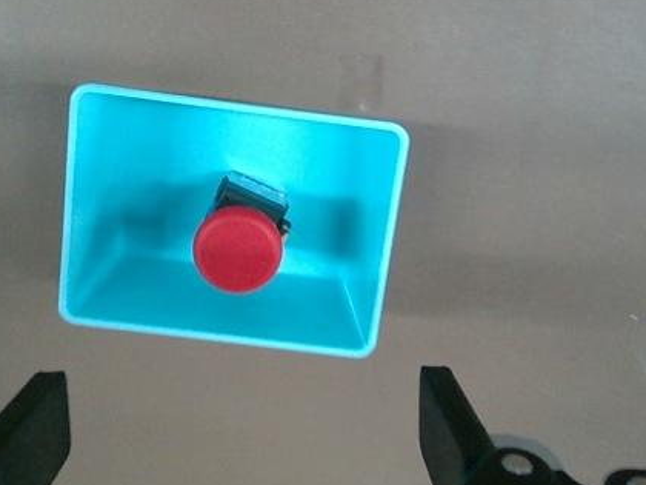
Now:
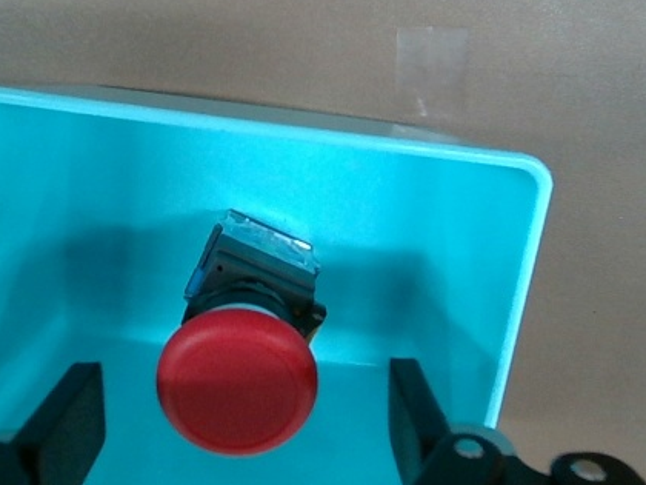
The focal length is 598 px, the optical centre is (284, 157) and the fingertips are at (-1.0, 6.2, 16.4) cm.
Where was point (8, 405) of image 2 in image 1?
[94, 288]
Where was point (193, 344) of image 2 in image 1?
[214, 225]
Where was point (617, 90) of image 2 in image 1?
[478, 94]
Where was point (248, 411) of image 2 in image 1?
[244, 265]
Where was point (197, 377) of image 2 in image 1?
[216, 244]
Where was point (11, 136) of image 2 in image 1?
[108, 117]
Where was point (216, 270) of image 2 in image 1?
[224, 199]
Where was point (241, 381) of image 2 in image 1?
[240, 247]
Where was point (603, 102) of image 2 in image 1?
[470, 102]
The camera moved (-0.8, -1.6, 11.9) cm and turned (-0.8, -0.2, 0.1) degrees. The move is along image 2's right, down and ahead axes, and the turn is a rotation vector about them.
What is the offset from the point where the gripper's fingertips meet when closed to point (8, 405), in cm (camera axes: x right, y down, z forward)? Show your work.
Match in image 1: (94, 288)
Lens distortion: small
Without the rotation = (94, 288) rotated by (0.8, 0.2, -0.1) degrees = (97, 279)
Parallax in y = 279 - 405 = -126 px
Pixels from centre = 279 - 157 = 122 px
Depth = (focal length * move down - pixels from centre * move ahead) / parallax = (598 * (-1.6) - 122 * 11.9) / (-126) = (-956.8 - 1451.8) / (-126) = -2408.6 / (-126) = 19.1 cm
Right of the camera = (x - centre x) * depth / focal length = (8 - 284) * 19.1 / 598 = -8.8 cm
Down from the camera = (y - centre y) * depth / focal length = (405 - 157) * 19.1 / 598 = 7.9 cm
Offset = (right, down, depth) - fingertips = (-8.8, 7.9, 19.1) - (-1.0, 6.2, 16.4) = (-7.8, 1.7, 2.7) cm
Would closing now pinch that exact spot? no
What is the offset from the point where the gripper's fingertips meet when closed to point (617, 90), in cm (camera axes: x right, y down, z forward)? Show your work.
Match in image 1: (478, 94)
Lens distortion: small
Without the rotation = (478, 94) rotated by (0.8, 0.2, -0.1) degrees = (480, 85)
Parallax in x = 480 - 617 = -137 px
Pixels from centre = 480 - 284 = 196 px
Depth = (focal length * move right - pixels from centre * move ahead) / parallax = (598 * (-0.8) - 196 * 11.9) / (-137) = (-478.4 - 2332.4) / (-137) = -2810.8 / (-137) = 20.5 cm
Right of the camera = (x - centre x) * depth / focal length = (617 - 284) * 20.5 / 598 = 11.4 cm
Down from the camera = (y - centre y) * depth / focal length = (90 - 157) * 20.5 / 598 = -2.3 cm
Offset = (right, down, depth) - fingertips = (11.4, -2.3, 20.5) - (-1.0, 6.2, 16.4) = (12.4, -8.5, 4.1) cm
Would closing now pinch that exact spot? no
